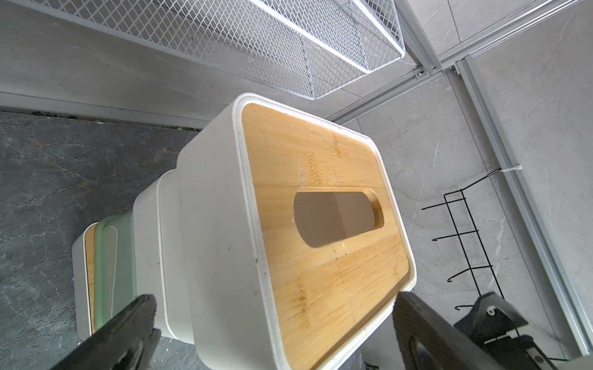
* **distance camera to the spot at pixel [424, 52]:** 52.9 cm
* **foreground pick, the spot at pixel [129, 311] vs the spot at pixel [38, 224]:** the spot at pixel [129, 311]
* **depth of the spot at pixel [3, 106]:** 29.9 cm
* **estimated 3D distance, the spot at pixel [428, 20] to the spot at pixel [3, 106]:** 70.0 cm
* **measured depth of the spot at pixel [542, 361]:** 26.3 cm
